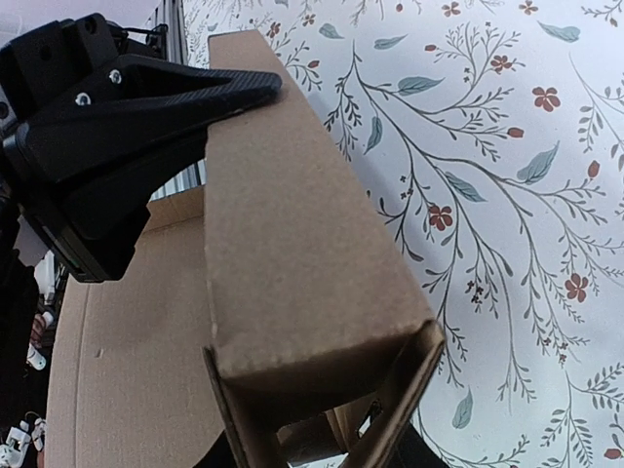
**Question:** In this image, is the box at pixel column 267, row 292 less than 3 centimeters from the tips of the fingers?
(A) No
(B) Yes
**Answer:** (A)

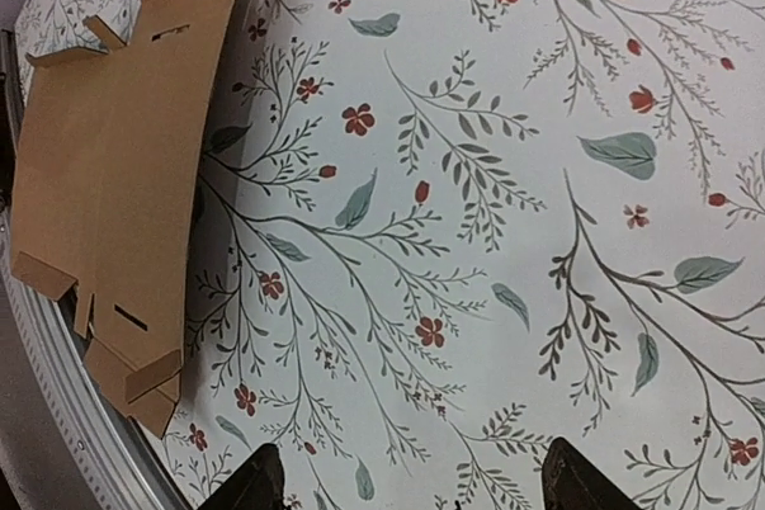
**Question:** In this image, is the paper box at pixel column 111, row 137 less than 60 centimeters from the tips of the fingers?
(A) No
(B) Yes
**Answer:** (B)

